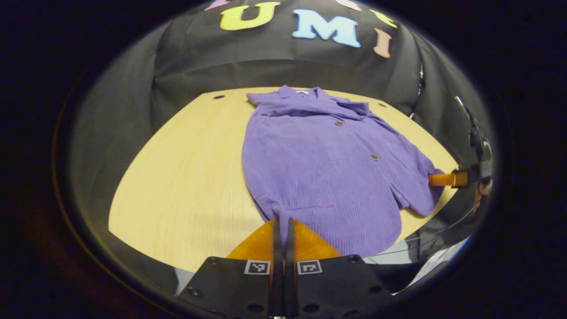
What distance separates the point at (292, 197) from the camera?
Maybe 189 mm.
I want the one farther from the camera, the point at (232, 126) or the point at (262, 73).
Farther: the point at (262, 73)
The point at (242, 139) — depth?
Depth: 291 mm.
